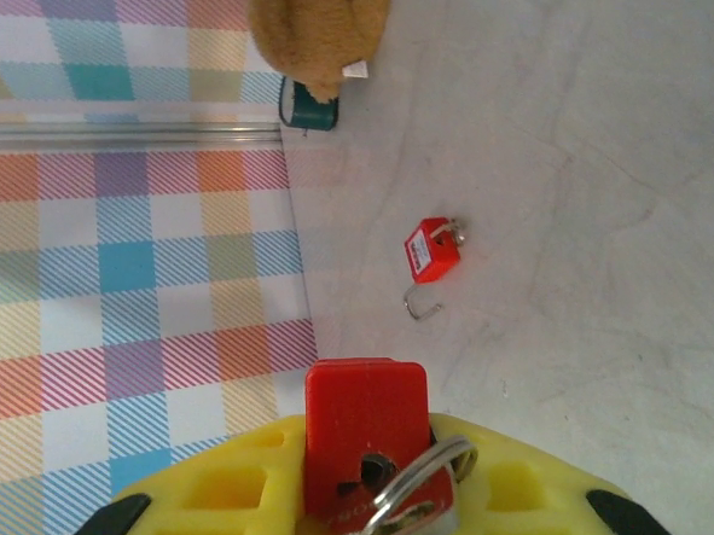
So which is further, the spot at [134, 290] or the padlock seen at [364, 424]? spot at [134, 290]
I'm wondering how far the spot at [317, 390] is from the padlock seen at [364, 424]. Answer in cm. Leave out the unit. 0.9
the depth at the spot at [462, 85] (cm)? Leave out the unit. 33.4
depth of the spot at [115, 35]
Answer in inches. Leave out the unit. 26.1
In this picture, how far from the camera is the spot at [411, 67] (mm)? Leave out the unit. 400
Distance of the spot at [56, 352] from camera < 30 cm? Nope
